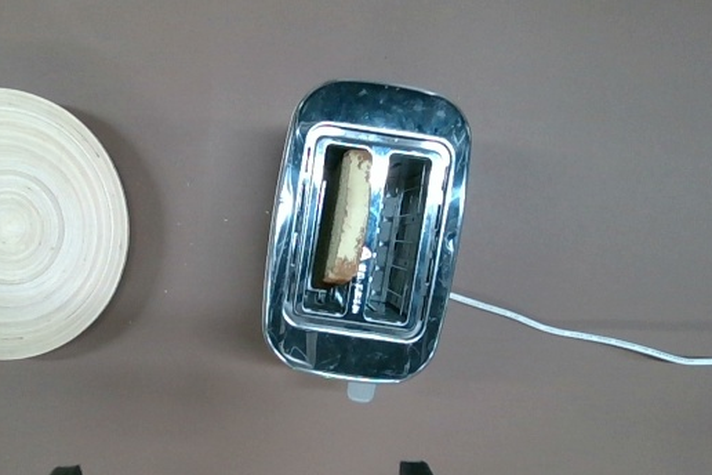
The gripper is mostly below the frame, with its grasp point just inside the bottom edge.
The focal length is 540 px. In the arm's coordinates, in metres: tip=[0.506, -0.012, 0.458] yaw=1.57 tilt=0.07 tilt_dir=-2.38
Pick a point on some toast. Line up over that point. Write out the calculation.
Toast: pixel (349, 214)
Where the gripper would land: (277, 327)
Offset right in the image: about 0.056 m
Offset up in the image: about 0.090 m
Image right, in the arm's axes = (cos(yaw), sin(yaw)) = (cos(1.57), sin(1.57)) = (0.001, 1.000)
Image up, in the arm's axes = (-sin(yaw), cos(yaw)) = (-1.000, 0.001)
Move = offset right * image right + offset up * image up = 0.056 * (0.001, 1.000) + 0.090 * (-1.000, 0.001) = (-0.090, 0.056) m
Goal = tip + move = (0.506, -0.012) + (-0.090, 0.056) = (0.416, 0.044) m
Length of the move = sqrt((-0.090)^2 + 0.056^2) = 0.106 m
Lined up to begin with (within 0.02 m)? 0.106 >= 0.02, so no
